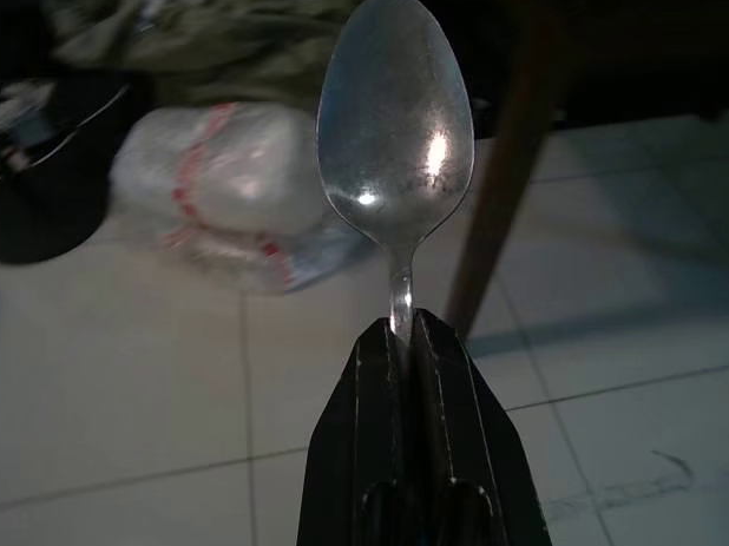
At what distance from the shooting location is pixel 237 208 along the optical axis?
2.826 feet

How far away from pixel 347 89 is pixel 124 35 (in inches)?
37.67

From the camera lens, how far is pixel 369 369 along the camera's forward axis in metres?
0.084

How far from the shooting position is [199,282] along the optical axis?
40.33 inches

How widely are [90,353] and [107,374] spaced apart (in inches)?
2.45

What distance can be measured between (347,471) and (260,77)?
3.274 ft

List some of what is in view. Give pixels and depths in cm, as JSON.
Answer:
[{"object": "metal spoon", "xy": [395, 130], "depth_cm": 12.4}]

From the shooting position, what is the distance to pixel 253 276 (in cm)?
99.5

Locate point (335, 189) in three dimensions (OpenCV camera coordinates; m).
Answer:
(-0.008, -0.022, 0.128)

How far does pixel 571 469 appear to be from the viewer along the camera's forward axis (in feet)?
2.706

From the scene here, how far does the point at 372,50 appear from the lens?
126mm

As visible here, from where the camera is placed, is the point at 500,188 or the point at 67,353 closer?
the point at 500,188

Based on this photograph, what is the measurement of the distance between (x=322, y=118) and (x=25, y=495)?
3.242 feet

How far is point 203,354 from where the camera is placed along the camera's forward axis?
93.6 centimetres

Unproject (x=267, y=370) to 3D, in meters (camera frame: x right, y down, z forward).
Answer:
(-0.185, 0.187, 0.919)

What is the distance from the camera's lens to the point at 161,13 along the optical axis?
2.872ft
